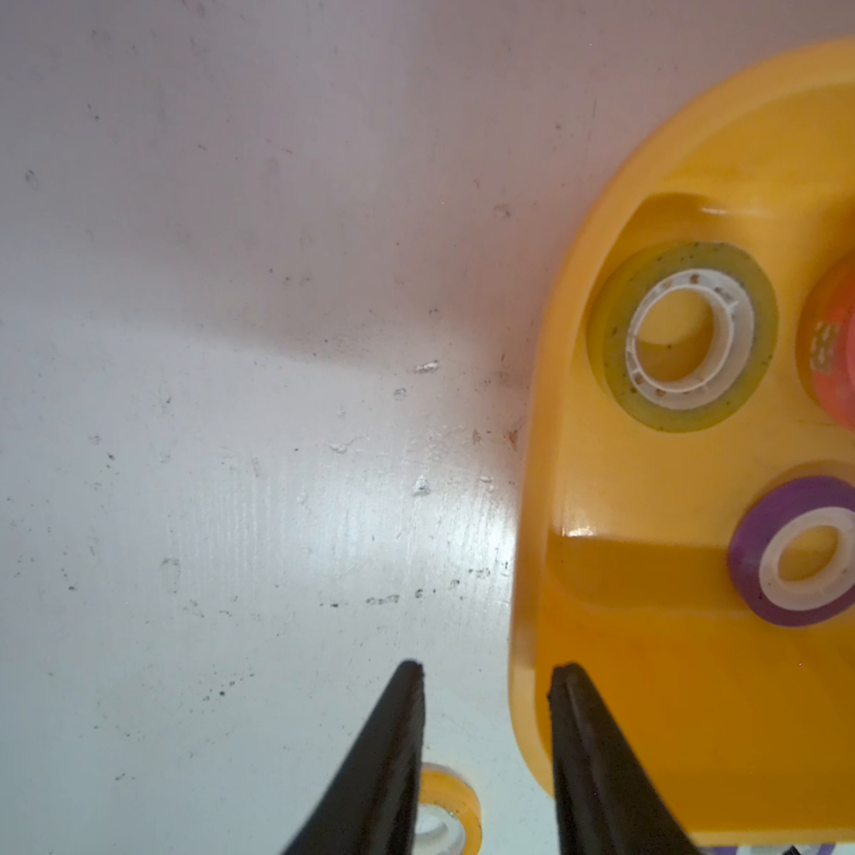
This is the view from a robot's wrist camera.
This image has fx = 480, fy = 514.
**What is the distance that the fingertips are from the yellow-green roll @ [680, 375]?**
Distance from the claw tips to the yellow-green roll @ [680, 375] is estimated at 10.2 centimeters.

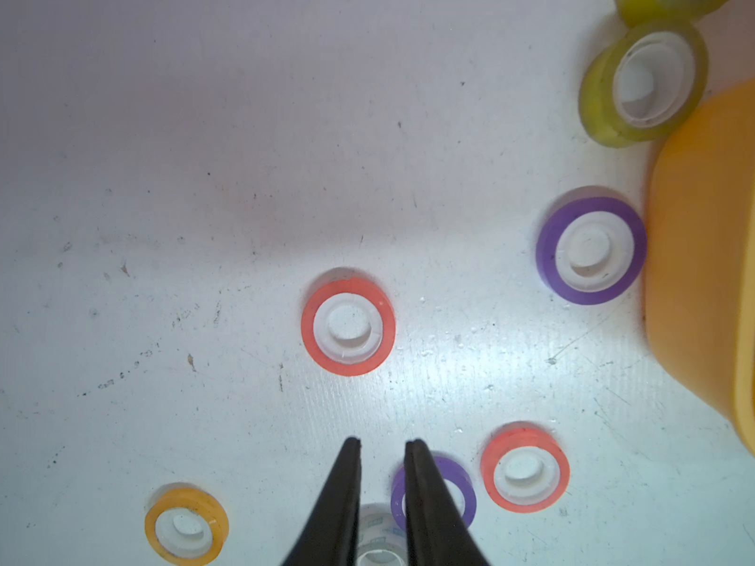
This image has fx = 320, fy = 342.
**What is the distance that the fingertips are from the purple roll @ [602, 281]?**
Distance from the claw tips to the purple roll @ [602, 281] is estimated at 14.9 centimeters.

